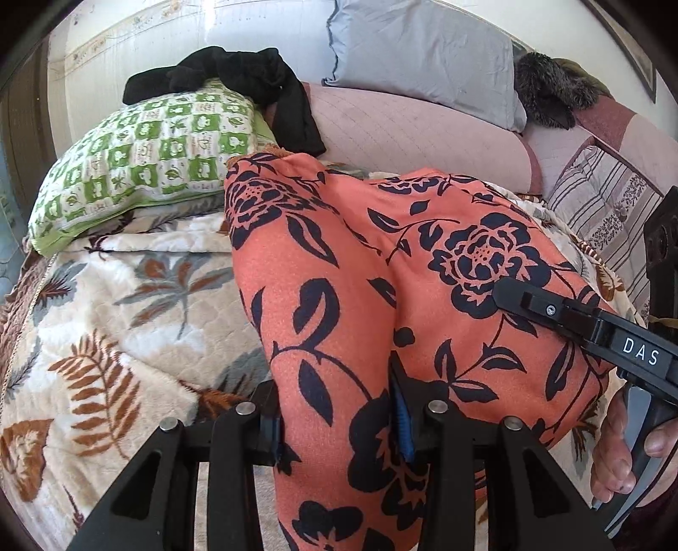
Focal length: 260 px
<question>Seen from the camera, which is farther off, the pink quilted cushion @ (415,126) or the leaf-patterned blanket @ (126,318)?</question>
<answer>pink quilted cushion</answer>
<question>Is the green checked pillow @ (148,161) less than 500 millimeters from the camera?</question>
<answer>Yes.</answer>
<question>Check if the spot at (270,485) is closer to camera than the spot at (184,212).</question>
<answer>Yes.</answer>
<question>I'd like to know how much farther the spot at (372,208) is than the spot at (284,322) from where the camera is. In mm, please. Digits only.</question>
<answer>108</answer>
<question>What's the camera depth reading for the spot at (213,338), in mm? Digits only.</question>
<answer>229</answer>
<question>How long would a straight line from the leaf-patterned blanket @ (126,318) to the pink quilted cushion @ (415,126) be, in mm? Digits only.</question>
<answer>619</answer>
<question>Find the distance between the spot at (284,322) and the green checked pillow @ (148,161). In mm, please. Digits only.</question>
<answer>369</answer>
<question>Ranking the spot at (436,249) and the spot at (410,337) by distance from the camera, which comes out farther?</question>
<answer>spot at (436,249)</answer>
